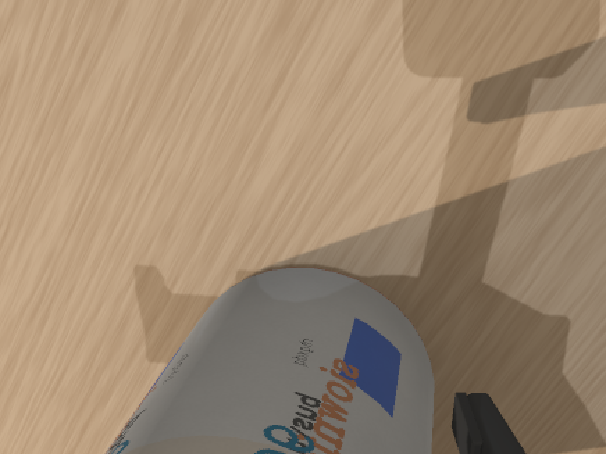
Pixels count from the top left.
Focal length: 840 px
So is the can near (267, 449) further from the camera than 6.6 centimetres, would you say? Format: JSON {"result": true}
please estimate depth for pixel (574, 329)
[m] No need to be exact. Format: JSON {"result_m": 0.23}
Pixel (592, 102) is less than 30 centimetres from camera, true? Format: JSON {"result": true}
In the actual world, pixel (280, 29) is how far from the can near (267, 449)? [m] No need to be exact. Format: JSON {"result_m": 0.12}
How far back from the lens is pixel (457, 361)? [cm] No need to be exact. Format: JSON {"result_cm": 24}
